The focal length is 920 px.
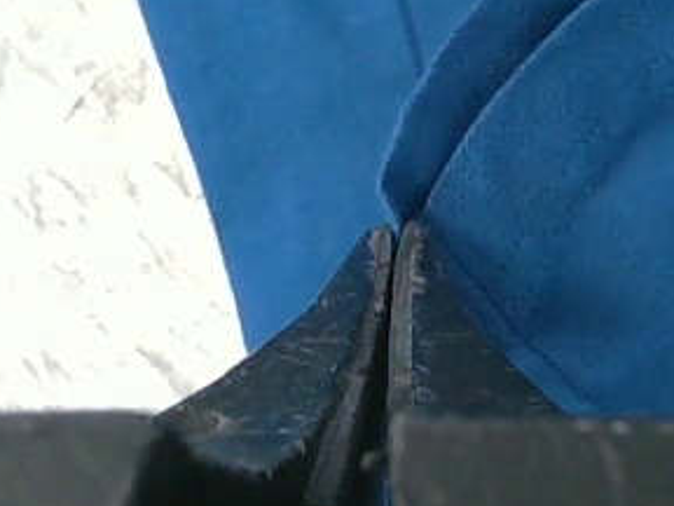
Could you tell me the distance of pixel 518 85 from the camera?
145mm

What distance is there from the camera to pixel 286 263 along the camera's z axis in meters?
0.247

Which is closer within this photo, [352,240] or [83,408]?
[352,240]

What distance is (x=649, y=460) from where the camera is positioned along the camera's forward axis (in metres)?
0.033

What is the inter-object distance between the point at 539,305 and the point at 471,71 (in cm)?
4.2

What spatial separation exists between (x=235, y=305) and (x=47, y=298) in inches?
3.40

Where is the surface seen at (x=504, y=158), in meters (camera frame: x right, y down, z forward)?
(0.027, -0.015, 0.148)

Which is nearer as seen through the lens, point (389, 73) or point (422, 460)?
point (422, 460)

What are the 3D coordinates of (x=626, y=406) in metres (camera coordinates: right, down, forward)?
(0.056, 0.029, 0.177)

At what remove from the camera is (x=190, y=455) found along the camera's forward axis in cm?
4.3

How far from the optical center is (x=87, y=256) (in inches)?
12.36

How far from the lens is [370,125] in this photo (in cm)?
21.4

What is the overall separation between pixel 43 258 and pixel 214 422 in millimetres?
265

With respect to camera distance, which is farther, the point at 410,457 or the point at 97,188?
the point at 97,188

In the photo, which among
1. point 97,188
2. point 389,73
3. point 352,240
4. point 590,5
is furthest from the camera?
point 97,188

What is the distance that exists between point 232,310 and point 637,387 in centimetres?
13.8

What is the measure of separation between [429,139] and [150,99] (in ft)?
0.480

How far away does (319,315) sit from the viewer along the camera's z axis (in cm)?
10.8

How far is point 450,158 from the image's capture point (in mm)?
150

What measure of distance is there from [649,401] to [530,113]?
0.066 m

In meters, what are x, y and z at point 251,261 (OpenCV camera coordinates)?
(-0.023, 0.002, 0.256)

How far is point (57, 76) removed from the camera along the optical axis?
0.987ft

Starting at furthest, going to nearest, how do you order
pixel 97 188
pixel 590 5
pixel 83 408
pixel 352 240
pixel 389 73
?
pixel 83 408 → pixel 97 188 → pixel 352 240 → pixel 389 73 → pixel 590 5
